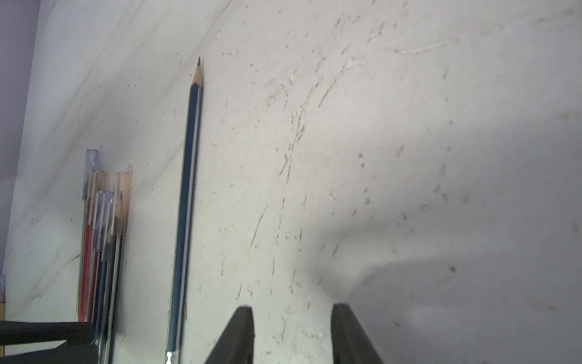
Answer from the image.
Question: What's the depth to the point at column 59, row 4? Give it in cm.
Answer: 42

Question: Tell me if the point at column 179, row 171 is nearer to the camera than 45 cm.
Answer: Yep

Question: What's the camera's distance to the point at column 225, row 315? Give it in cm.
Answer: 15

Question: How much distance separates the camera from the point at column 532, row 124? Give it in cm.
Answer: 8

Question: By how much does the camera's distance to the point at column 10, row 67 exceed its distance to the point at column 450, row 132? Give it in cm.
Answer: 42

